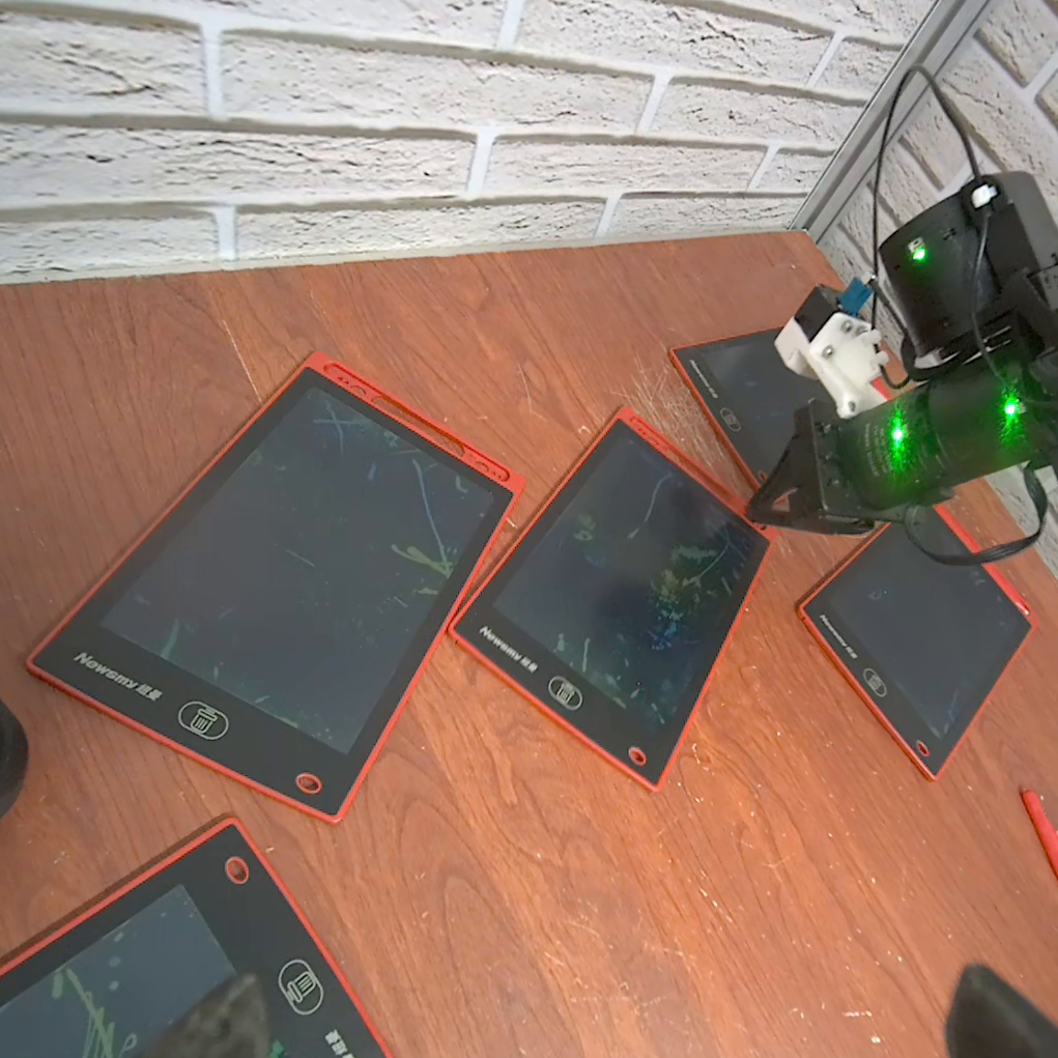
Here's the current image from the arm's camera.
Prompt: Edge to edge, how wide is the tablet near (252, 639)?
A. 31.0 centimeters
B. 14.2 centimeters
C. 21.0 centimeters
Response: B

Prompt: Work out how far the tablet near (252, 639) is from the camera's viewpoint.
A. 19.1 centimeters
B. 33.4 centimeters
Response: B

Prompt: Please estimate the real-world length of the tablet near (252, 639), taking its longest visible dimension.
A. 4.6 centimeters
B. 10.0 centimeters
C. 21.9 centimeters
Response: C

